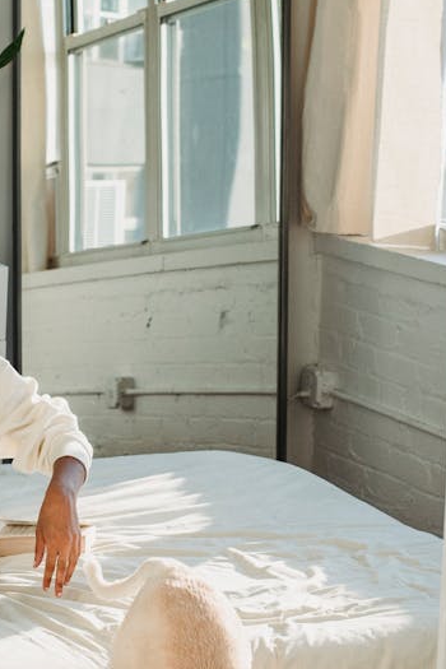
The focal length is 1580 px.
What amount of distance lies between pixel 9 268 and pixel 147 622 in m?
2.17

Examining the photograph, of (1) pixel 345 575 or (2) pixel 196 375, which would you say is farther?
(2) pixel 196 375

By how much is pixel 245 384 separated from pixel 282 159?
25.6 inches

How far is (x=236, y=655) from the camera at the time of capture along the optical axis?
2343 mm

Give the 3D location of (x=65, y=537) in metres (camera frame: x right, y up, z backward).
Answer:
(-0.25, -0.32, -2.47)

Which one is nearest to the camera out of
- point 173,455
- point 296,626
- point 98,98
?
point 296,626

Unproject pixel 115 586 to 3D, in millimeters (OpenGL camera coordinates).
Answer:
(-178, -417, -2595)

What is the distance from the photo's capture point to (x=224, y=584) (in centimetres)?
278

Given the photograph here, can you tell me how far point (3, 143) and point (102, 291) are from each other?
19.6 inches

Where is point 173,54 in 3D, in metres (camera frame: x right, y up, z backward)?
(-0.14, 0.77, -4.44)

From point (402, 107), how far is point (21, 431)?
1778 mm

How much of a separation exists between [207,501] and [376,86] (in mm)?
1403

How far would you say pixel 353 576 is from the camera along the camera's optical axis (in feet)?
9.38

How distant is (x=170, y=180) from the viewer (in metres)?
4.46

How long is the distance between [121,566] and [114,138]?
6.03 feet

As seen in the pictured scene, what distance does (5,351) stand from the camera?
4.26 metres

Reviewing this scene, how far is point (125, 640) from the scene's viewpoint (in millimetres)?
2364

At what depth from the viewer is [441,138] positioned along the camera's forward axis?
410 centimetres

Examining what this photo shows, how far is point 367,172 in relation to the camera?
173 inches

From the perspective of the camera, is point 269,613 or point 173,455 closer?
point 269,613

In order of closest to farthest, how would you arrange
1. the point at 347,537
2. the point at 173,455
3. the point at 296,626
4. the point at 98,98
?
the point at 296,626, the point at 347,537, the point at 173,455, the point at 98,98

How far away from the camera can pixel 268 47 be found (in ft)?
14.9

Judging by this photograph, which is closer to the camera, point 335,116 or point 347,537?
point 347,537
